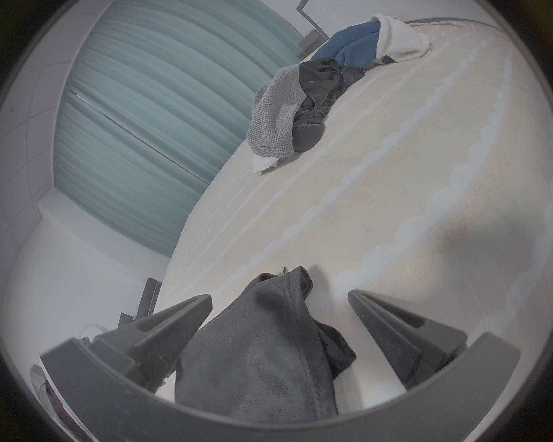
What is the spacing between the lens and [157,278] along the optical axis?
6.031ft

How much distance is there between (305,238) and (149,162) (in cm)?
185.7

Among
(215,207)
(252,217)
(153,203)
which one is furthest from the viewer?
(153,203)

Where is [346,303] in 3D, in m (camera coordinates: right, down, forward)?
(0.046, 0.054, 0.086)

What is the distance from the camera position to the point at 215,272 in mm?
255

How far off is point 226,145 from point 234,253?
1398 mm

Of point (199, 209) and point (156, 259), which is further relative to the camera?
point (156, 259)

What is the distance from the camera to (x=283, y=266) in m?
0.14

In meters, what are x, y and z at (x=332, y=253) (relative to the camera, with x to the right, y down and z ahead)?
(0.044, 0.025, 0.112)

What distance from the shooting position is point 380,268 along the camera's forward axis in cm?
8.1

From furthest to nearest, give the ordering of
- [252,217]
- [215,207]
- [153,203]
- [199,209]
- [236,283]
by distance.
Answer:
[153,203], [199,209], [215,207], [252,217], [236,283]

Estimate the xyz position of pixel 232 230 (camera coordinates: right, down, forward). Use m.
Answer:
(-0.087, 0.017, 0.289)

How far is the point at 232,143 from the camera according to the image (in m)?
1.31

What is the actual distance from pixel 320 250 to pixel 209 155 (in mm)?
1559

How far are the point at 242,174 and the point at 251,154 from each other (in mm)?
114

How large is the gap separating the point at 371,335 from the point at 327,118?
0.985 feet

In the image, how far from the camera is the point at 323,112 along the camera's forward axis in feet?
0.74

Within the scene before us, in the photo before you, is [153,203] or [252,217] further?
[153,203]

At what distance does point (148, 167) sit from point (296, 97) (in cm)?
178.6

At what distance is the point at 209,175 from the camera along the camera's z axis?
146.9 cm

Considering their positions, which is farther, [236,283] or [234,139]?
[234,139]

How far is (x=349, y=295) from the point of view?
0.08m

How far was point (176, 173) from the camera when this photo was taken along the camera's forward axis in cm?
137.2
